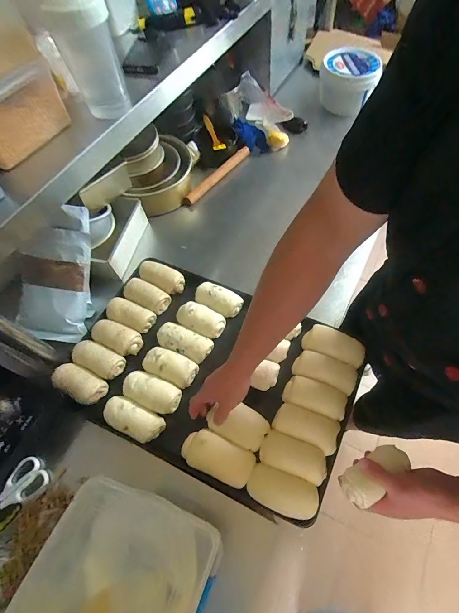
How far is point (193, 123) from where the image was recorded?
992mm

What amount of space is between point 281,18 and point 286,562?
6.071 ft

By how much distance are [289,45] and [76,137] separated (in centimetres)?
96.9

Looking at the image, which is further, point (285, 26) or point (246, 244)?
point (285, 26)

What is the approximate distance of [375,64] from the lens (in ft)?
3.400

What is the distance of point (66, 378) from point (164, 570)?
1.345 ft

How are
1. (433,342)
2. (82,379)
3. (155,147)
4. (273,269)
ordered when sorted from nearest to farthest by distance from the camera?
(433,342), (273,269), (82,379), (155,147)

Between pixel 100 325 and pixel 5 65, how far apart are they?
427mm

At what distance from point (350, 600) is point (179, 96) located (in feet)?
5.422

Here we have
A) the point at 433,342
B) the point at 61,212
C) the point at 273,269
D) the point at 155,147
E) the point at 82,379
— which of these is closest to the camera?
the point at 433,342

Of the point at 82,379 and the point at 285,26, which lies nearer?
the point at 82,379

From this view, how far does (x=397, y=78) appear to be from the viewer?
0.862ft

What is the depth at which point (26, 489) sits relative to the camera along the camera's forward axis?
0.544m

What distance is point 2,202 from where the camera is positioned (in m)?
0.500

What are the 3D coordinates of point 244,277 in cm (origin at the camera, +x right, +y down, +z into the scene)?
(5.8, -8.3, 99.9)

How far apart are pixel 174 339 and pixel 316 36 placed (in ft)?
4.690

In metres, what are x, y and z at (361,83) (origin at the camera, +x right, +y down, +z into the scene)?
(0.449, -0.727, 1.026)

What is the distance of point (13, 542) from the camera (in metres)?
0.508

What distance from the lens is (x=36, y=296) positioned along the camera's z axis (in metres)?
0.745

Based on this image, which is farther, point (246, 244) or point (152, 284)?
point (246, 244)

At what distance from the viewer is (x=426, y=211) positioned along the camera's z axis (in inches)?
10.33

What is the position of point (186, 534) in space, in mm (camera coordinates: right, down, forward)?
(-55, 299, 357)

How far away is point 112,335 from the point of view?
0.677 metres
